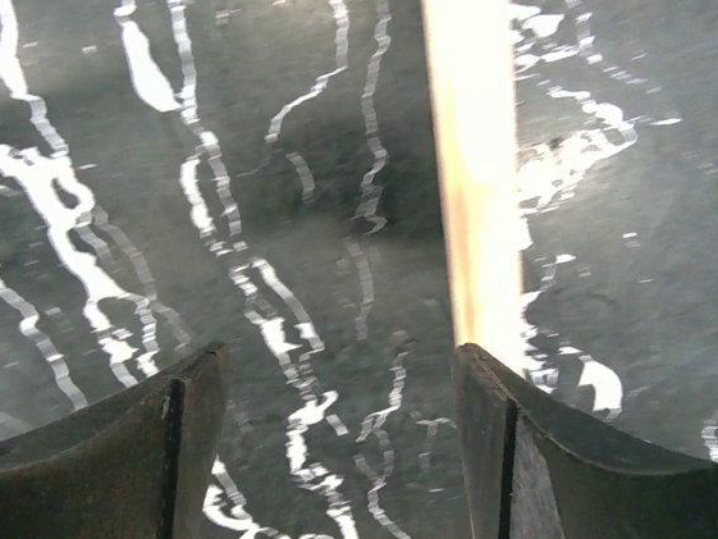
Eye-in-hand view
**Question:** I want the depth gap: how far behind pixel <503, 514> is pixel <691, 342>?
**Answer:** 106 mm.

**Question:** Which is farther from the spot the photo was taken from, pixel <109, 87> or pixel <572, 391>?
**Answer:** Pixel <572, 391>.

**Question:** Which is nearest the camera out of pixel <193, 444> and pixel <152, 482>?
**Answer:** Pixel <152, 482>.

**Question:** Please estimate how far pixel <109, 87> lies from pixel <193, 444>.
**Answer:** 120 mm.

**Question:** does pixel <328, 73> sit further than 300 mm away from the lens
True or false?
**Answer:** False.

